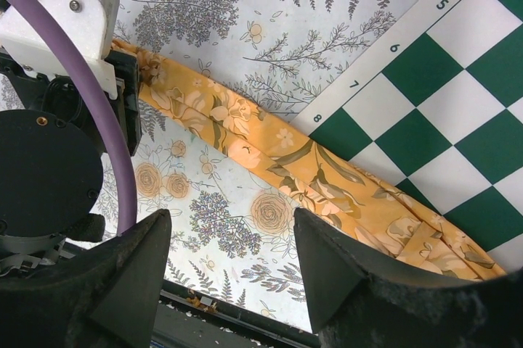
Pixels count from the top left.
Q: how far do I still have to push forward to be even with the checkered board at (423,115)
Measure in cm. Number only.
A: 9.9
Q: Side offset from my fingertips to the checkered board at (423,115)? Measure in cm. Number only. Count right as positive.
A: 13.9
